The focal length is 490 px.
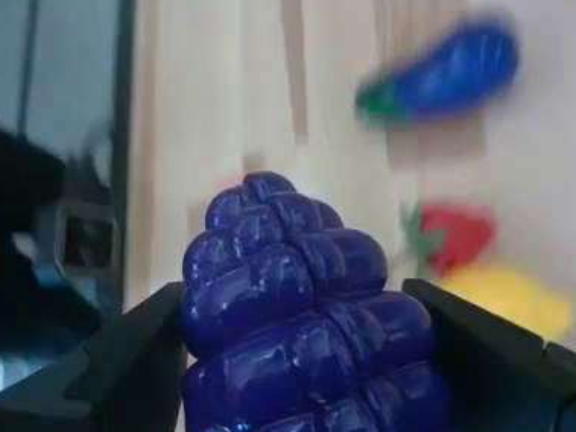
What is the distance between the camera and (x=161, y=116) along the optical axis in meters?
0.340

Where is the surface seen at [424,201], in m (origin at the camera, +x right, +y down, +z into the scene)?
(0.065, -0.007, 0.242)

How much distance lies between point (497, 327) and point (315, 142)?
20.4 centimetres

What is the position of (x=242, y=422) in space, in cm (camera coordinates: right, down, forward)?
(-0.6, 2.9, 6.8)

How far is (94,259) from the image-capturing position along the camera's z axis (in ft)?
1.015

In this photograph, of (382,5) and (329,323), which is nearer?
(329,323)

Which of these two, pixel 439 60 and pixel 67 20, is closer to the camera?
pixel 439 60

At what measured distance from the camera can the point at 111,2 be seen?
39.2 cm

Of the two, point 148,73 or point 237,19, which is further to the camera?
point 148,73

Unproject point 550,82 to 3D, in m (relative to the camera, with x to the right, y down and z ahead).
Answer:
(0.116, -0.059, 0.225)

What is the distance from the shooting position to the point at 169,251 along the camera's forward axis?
313 mm

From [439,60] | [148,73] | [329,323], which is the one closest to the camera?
[329,323]

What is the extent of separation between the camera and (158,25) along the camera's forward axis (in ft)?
1.176

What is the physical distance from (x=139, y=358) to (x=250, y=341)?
1.6 cm

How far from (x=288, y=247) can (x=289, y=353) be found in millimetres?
17

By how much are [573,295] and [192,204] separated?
20.9 cm

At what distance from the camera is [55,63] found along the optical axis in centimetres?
41.8

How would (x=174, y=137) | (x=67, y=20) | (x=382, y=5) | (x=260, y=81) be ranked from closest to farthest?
(x=382, y=5) → (x=260, y=81) → (x=174, y=137) → (x=67, y=20)

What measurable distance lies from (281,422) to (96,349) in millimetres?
29

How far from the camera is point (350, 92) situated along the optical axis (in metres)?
0.272

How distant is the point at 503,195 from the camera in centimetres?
22.6

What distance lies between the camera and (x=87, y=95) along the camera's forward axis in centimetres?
38.5

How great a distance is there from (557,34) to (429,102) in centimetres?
6.3
